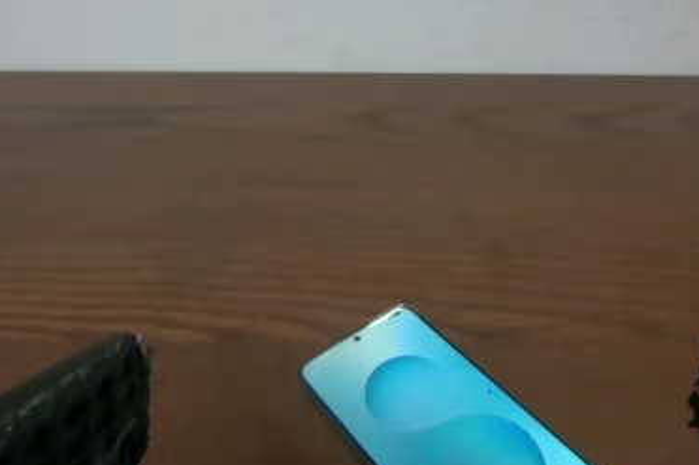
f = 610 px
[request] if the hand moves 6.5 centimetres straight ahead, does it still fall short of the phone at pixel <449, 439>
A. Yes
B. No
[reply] A. Yes
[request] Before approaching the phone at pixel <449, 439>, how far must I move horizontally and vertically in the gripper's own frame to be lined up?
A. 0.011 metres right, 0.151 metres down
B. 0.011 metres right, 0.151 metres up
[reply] A. 0.011 metres right, 0.151 metres down
